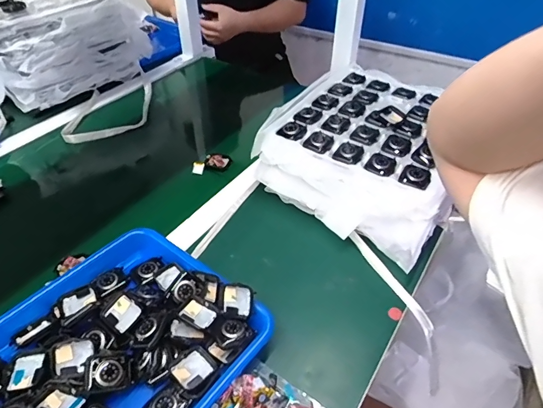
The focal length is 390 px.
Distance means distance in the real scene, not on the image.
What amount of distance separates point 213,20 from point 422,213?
784 millimetres

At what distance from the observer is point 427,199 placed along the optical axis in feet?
1.619

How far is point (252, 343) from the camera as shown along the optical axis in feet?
1.346

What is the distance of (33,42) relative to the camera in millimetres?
714

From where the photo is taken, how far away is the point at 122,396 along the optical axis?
38.4 centimetres

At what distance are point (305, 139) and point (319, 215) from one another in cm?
11.3

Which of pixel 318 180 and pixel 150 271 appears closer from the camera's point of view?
pixel 150 271

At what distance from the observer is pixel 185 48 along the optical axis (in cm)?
95.9

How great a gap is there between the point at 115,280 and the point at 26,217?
1.011 m

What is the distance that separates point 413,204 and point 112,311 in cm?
38.1

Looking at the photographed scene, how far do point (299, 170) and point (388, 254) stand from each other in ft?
0.551

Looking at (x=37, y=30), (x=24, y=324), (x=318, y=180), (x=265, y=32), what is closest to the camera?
(x=24, y=324)

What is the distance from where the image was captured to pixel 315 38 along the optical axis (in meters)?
1.241

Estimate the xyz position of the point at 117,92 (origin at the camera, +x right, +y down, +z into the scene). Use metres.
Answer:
(-0.338, -0.243, 0.864)

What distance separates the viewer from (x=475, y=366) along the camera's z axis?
2.530 feet

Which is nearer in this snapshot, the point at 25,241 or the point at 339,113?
the point at 339,113

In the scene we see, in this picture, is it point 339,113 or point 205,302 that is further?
point 339,113

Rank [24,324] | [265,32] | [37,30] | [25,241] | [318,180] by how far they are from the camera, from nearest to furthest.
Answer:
[24,324] < [318,180] < [37,30] < [265,32] < [25,241]

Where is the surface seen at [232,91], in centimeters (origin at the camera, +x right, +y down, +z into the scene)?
(-11.6, -33.8, 118.8)

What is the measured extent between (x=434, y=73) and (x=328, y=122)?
2.136 ft

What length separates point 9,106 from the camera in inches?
31.65

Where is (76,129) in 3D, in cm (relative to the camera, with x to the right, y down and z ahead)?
(-38.7, -14.8, 78.3)

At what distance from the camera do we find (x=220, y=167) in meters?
0.676
